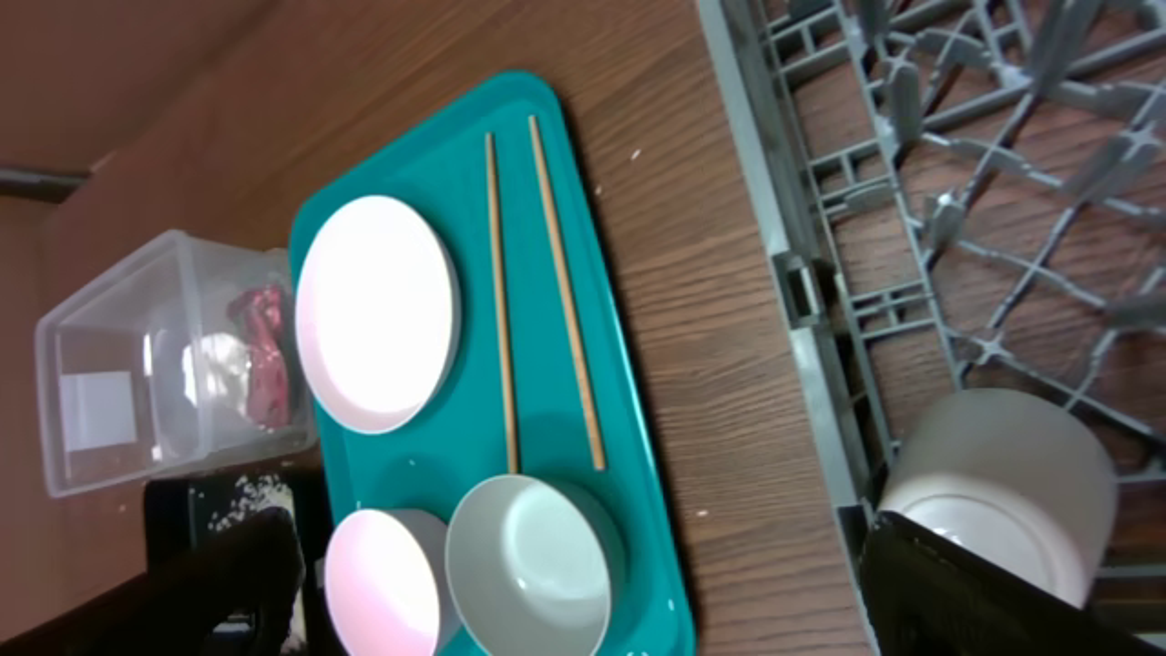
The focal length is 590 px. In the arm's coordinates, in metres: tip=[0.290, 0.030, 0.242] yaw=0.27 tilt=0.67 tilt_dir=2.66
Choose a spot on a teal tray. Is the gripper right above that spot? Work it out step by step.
Teal tray: pixel (414, 467)
Where the gripper would land: (816, 396)
Offset right in the picture ≈ -0.294 m
Offset up in the picture ≈ -0.073 m
Picture right, in the arm's axes = (cos(yaw), sin(yaw)) = (cos(0.27), sin(0.27)) = (0.964, 0.267)
Picture up, in the arm's axes = (-sin(yaw), cos(yaw)) = (-0.267, 0.964)
Move = offset right × picture right + offset up × picture up = -0.294 × (0.964, 0.267) + (-0.073) × (-0.267, 0.964) = (-0.264, -0.149) m
Goal = tip + move = (0.290, 0.030) + (-0.264, -0.149) = (0.026, -0.119) m
Length of the move = √((-0.264)² + (-0.149)²) = 0.303 m
Lined up (within 0.02 m)? 0.303 ≥ 0.02, so no
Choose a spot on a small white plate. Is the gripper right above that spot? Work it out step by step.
Small white plate: pixel (378, 319)
Where the gripper would land: (816, 396)
Offset right in the picture ≈ -0.333 m
Offset up in the picture ≈ 0.041 m
Picture right, in the arm's axes = (cos(yaw), sin(yaw)) = (cos(0.27), sin(0.27)) = (0.964, 0.267)
Picture up, in the arm's axes = (-sin(yaw), cos(yaw)) = (-0.267, 0.964)
Move = offset right × picture right + offset up × picture up = -0.333 × (0.964, 0.267) + 0.041 × (-0.267, 0.964) = (-0.332, -0.049) m
Goal = tip + move = (0.290, 0.030) + (-0.332, -0.049) = (-0.042, -0.019) m
Length of the move = √((-0.332)² + (-0.049)²) = 0.336 m
Lined up (within 0.02 m)? 0.336 ≥ 0.02, so no
